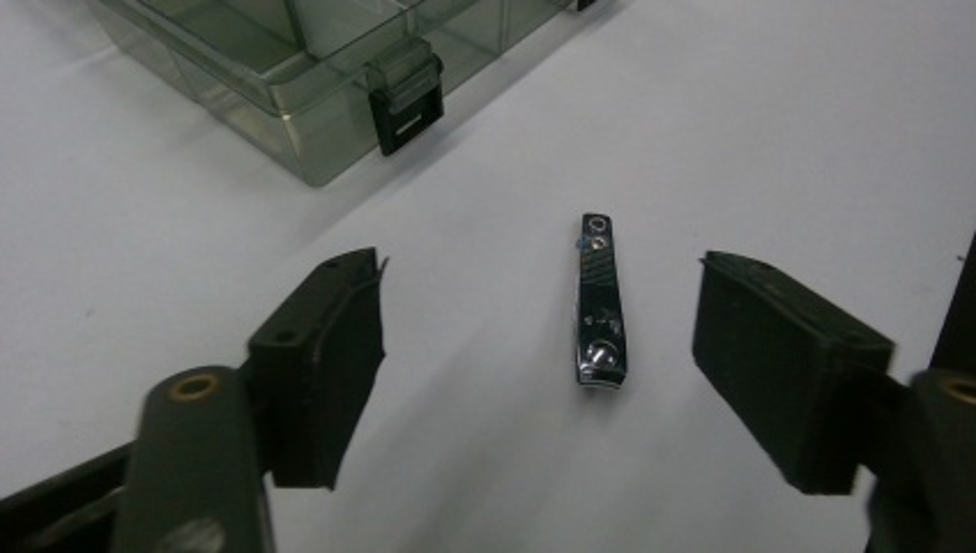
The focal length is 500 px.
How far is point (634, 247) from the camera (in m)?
0.153
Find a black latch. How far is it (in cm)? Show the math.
Location: (403, 72)
Opposite edges: (406, 42), (406, 141)
Apparent size = 141 - 42 = 99 px
Physical size: about 3.1 cm
Depth = focal length * physical size / apparent size = 500 * 3.1 / 99 = 15.7 cm
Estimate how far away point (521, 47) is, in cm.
20.7
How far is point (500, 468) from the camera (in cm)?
11.8
